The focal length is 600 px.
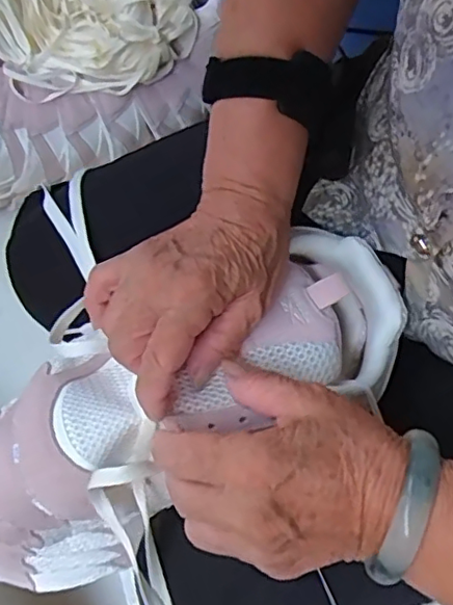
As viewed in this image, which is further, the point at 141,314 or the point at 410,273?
the point at 410,273

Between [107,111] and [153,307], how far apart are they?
466mm

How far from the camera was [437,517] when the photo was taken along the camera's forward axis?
24.9cm

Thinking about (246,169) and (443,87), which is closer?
(443,87)

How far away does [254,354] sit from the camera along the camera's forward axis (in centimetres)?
33.4

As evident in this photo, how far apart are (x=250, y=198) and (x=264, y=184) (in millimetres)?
10

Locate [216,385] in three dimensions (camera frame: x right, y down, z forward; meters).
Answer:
(-0.005, 0.044, 0.331)

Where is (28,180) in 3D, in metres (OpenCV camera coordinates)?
(-0.238, -0.148, 0.721)

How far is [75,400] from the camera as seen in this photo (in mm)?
342

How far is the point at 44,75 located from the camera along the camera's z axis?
2.289 ft

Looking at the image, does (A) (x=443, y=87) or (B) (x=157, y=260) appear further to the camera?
(B) (x=157, y=260)

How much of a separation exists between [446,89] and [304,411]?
0.514ft

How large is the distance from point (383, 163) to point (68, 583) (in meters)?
0.367

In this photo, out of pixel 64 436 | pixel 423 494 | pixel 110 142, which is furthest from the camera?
pixel 110 142

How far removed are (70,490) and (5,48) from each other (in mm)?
591

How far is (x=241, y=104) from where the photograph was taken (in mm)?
306

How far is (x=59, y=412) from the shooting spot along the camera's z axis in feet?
1.098

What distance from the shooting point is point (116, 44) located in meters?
0.643

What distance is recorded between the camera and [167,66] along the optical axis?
2.217 ft

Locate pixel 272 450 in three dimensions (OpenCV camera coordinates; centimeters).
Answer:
(2.0, 6.2, 25.9)

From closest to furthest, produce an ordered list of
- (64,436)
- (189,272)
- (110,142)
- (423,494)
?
1. (423,494)
2. (189,272)
3. (64,436)
4. (110,142)

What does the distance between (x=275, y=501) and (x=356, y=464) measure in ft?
0.123

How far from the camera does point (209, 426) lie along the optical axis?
1.067 ft
